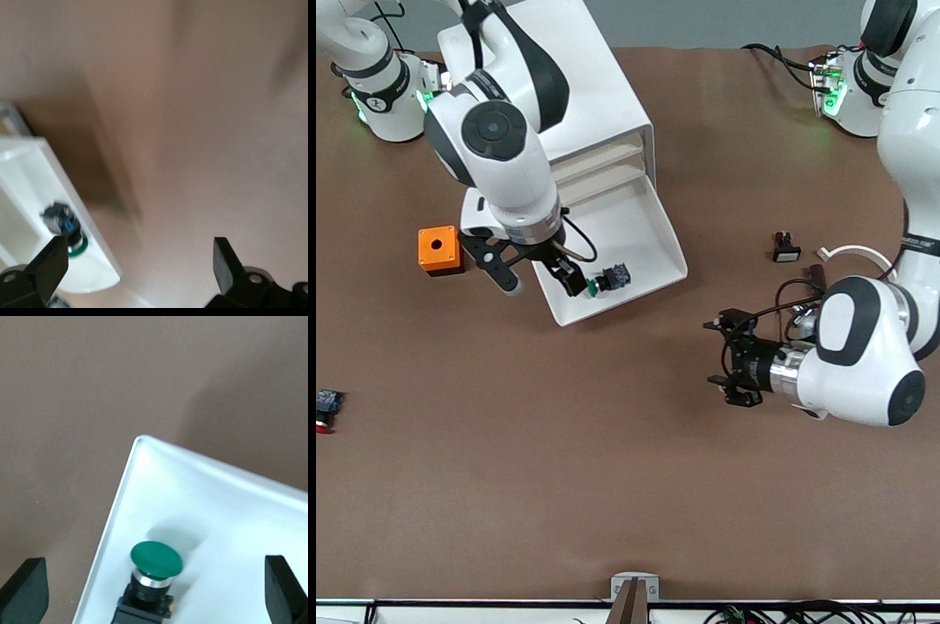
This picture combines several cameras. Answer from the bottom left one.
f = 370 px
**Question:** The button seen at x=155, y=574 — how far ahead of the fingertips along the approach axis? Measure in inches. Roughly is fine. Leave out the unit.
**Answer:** 3

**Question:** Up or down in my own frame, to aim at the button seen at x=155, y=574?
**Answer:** down

